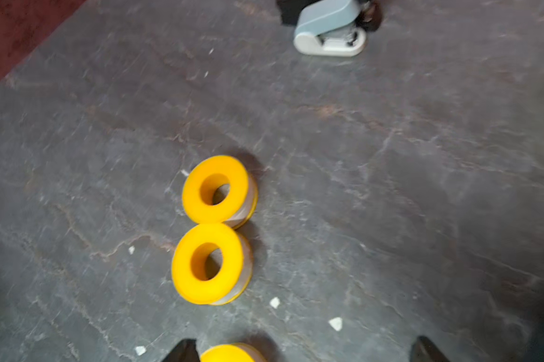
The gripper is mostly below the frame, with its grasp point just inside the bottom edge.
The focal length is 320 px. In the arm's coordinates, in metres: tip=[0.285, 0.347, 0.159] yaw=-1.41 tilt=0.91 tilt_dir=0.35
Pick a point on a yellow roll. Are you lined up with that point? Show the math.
Yellow roll: at (219, 170)
Where the gripper would land if lowered vertically: (349, 344)
Error right in the picture ≈ -0.100 m
Error up in the picture ≈ 0.122 m
Picture right, in the arm's axes = (cos(yaw), sin(yaw)) = (cos(-1.41), sin(-1.41)) = (0.160, -0.987)
Picture up, in the arm's axes = (-sin(yaw), cos(yaw)) = (0.987, 0.160)
Move = error right × picture right + error up × picture up = -0.100 × (0.160, -0.987) + 0.122 × (0.987, 0.160) = (0.104, 0.118) m
Target = tip + move = (0.285, 0.347) + (0.104, 0.118) = (0.389, 0.465) m
Length of the move = √(0.104² + 0.118²) = 0.157 m
Lined up (within 0.02 m)? 0.157 ≥ 0.02, so no
